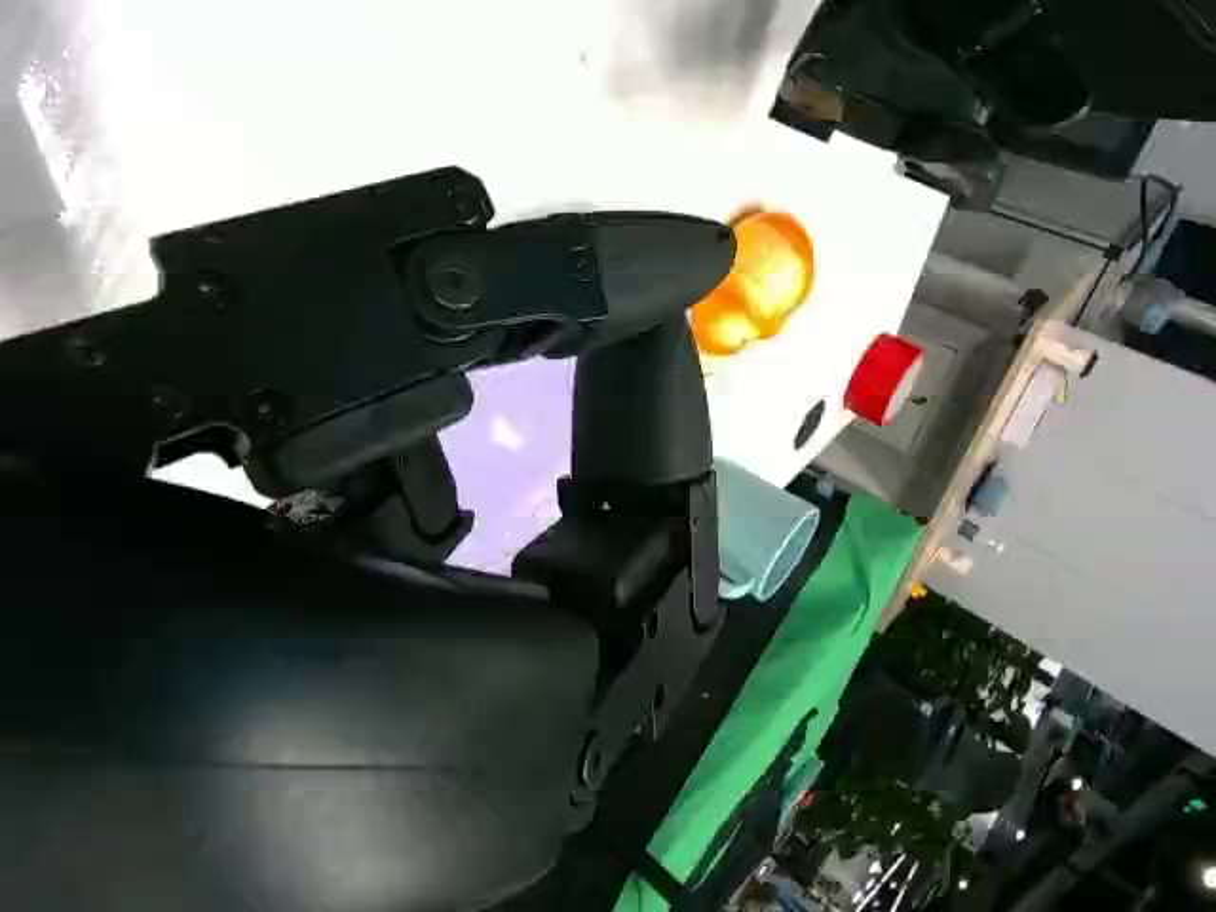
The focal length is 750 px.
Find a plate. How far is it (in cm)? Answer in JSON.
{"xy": [525, 449], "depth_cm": 36.3}
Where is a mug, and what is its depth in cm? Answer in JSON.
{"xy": [760, 544], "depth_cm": 49.6}
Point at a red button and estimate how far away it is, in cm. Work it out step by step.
Pixel: (880, 377)
Opposite edges: (863, 418), (903, 338)
Apparent size = sqrt((903 - 863)**2 + (418 - 338)**2) = 89 px
Physical size ~ 9.5 cm
Depth = focal length * physical size / apparent size = 750 * 9.5 / 89 = 80.1 cm
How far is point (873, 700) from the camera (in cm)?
212.2
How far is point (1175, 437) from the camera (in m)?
2.058
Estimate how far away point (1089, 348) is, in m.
2.018
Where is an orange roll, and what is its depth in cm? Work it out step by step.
Pixel: (760, 274)
Opposite edges: (726, 356), (791, 214)
Apparent size = sqrt((791 - 726)**2 + (356 - 214)**2) = 156 px
Physical size ~ 8.7 cm
Depth = focal length * physical size / apparent size = 750 * 8.7 / 156 = 41.8 cm
